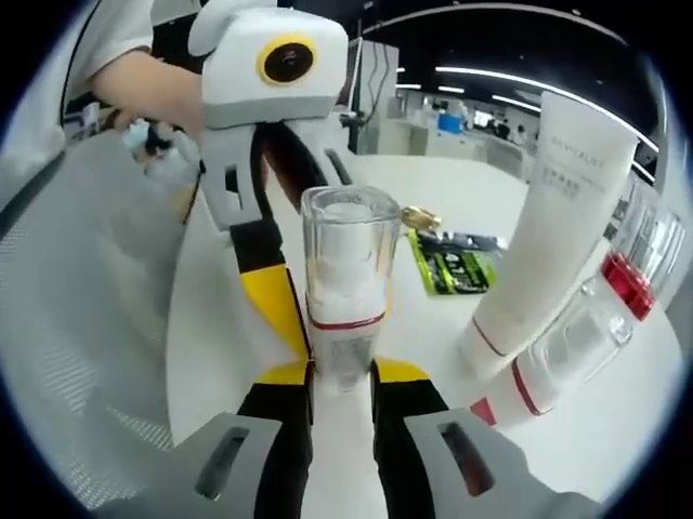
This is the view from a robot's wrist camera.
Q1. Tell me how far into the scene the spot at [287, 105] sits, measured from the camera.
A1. 0.100 meters

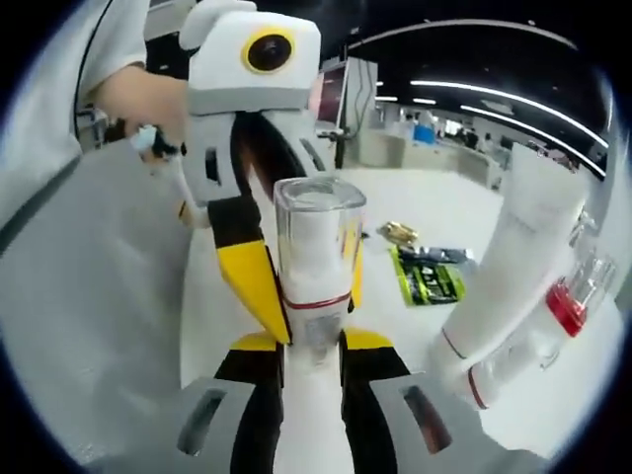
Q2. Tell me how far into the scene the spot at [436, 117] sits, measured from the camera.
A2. 3.621 meters

